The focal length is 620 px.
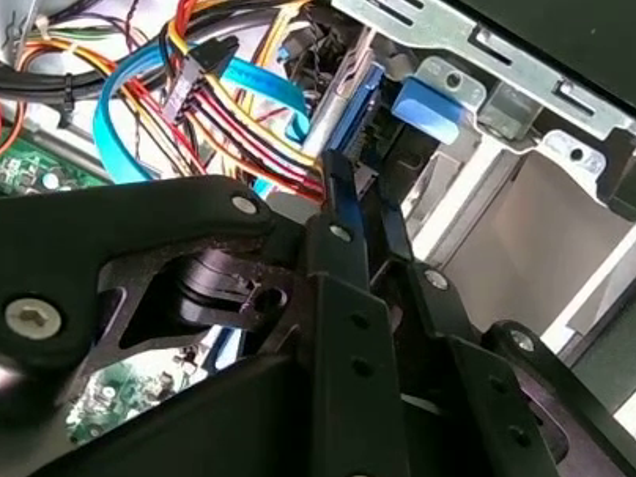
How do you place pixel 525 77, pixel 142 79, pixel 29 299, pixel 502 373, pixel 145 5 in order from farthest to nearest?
pixel 145 5 → pixel 142 79 → pixel 525 77 → pixel 502 373 → pixel 29 299

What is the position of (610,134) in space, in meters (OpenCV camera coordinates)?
(0.072, -0.026, 0.154)

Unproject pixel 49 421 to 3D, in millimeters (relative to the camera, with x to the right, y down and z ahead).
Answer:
(-30, 21, 70)

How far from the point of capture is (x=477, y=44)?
0.140 meters

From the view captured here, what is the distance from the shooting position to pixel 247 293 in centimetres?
11.1

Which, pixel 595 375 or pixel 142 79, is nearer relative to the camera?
pixel 595 375

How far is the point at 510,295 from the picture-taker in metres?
0.248

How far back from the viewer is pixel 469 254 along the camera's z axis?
1.050ft

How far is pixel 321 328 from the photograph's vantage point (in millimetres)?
86

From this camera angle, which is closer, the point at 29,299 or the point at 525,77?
the point at 29,299

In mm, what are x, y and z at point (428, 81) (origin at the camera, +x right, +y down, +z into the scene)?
(27, -39, 154)

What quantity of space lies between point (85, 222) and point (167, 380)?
0.308 metres

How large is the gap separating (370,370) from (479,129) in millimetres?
96

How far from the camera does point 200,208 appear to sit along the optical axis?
103mm

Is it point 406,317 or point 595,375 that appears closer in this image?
point 406,317

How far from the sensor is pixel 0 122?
12.69 inches

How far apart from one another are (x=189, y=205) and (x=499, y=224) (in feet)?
0.739

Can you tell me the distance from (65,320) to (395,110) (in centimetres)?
10.5

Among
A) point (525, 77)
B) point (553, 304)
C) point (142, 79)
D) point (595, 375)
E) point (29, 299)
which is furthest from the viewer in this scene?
point (142, 79)

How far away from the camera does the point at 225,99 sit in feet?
0.526

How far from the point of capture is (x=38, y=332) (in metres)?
0.067

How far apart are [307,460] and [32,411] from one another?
0.031 meters
